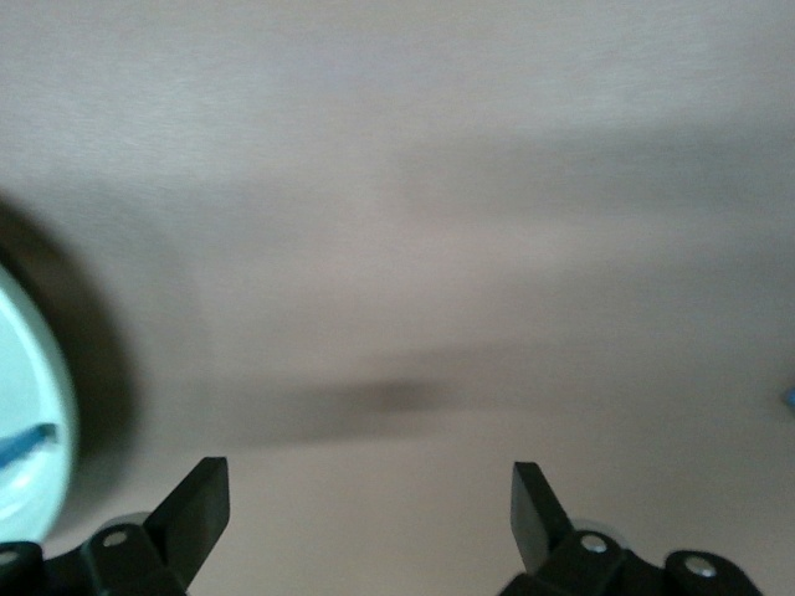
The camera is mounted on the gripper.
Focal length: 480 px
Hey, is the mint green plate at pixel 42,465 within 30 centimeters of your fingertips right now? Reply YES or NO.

YES

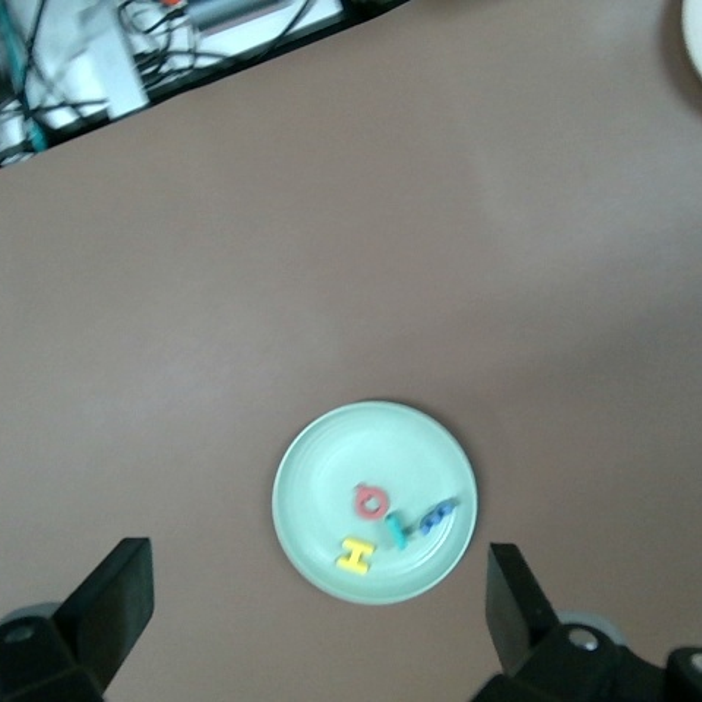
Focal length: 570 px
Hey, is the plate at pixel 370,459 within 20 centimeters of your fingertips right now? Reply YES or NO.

NO

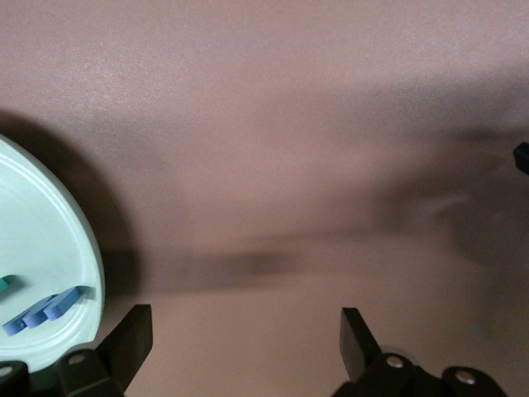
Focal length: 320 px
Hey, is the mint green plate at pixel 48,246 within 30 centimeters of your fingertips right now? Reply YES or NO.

YES

